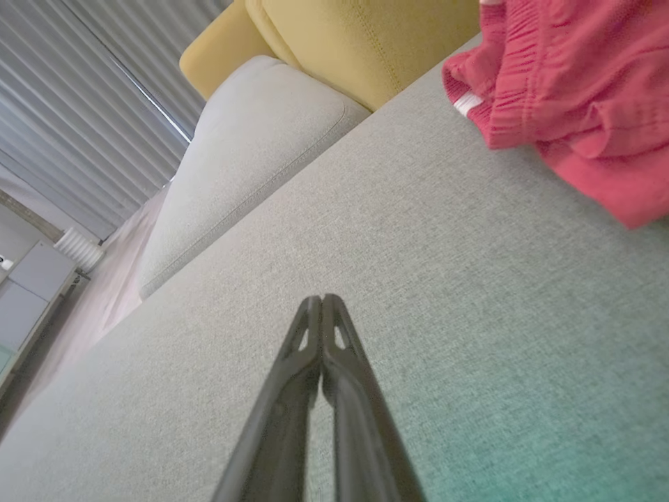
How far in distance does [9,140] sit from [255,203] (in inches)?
154.86

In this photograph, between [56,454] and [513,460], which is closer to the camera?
[513,460]

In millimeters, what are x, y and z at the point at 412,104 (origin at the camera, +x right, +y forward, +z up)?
(69, 317, 128)

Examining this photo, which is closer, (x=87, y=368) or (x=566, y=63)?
(x=566, y=63)

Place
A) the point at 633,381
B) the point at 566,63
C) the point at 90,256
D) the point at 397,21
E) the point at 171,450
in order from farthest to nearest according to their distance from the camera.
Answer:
the point at 90,256, the point at 397,21, the point at 171,450, the point at 566,63, the point at 633,381

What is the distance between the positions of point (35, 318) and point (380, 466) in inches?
118.32

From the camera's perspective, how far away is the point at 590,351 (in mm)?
115

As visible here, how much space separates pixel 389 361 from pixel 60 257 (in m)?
3.416

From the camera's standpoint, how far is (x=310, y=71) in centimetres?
116.3

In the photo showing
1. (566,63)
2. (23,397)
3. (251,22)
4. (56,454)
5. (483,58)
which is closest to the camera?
(566,63)

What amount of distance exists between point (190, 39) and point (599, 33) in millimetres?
3686

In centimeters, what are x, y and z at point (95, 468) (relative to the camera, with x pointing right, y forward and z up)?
(-17.5, 22.6, -15.9)

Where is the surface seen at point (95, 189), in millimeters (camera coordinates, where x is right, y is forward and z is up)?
(-2464, 3458, 633)

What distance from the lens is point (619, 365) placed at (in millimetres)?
108

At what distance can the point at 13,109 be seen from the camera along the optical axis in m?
2.957

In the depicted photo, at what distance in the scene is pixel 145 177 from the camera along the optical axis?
3.515 meters

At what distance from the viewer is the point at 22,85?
2.891 meters

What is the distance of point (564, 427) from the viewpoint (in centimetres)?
10.6

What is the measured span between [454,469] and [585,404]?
47 millimetres

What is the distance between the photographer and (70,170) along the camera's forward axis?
3.315 metres

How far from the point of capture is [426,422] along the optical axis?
0.418 feet

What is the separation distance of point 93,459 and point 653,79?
0.379m

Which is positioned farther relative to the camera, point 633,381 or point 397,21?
point 397,21
